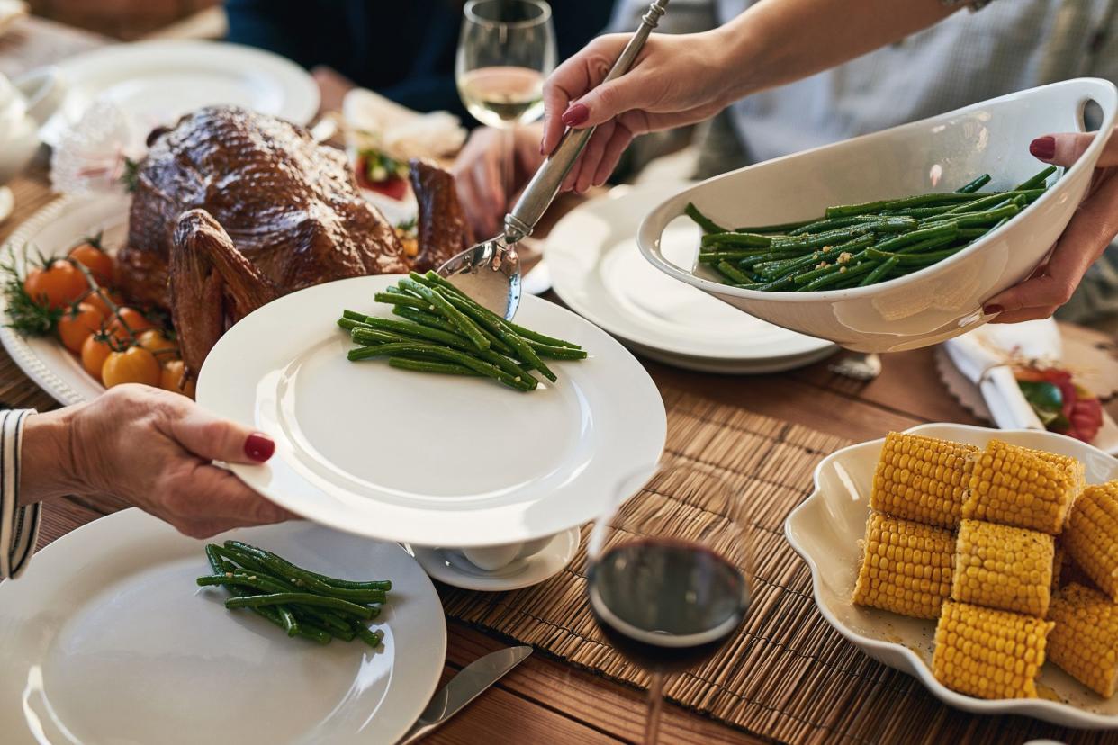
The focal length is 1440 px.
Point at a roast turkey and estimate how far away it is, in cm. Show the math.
Pixel: (262, 220)
Edge pixels: (130, 234), (460, 207)
Span in pixels = sqrt((460 - 130)**2 + (234 - 207)**2) = 331 px
Physical span ~ 24.7 cm
Distance = focal length * physical span / span in pixels = 1440 * 24.7 / 331 = 107.5 cm
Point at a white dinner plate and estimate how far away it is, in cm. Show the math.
Pixel: (429, 426)
Edge pixels: (198, 392), (657, 456)
Span in pixels = sqrt((657 - 198)**2 + (456 - 392)**2) = 463 px
Physical span ~ 26.8 cm
Distance = focal length * physical span / span in pixels = 1440 * 26.8 / 463 = 83.4 cm
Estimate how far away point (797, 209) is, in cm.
98.4
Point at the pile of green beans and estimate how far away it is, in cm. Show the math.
Pixel: (860, 237)
Edge pixels: (698, 260), (1044, 190)
Span in pixels = sqrt((1044 - 698)**2 + (260 - 190)**2) = 353 px
Physical span ~ 22.1 cm
Distance = focal length * physical span / span in pixels = 1440 * 22.1 / 353 = 90.2 cm
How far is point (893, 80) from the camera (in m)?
1.48
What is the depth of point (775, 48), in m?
1.09
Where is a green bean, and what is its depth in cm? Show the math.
Pixel: (445, 355)
Edge pixels: (349, 351), (536, 382)
Span in pixels = sqrt((536 - 349)**2 + (382 - 351)**2) = 190 px
Physical span ~ 11.7 cm
Distance = focal length * physical span / span in pixels = 1440 * 11.7 / 190 = 88.7 cm
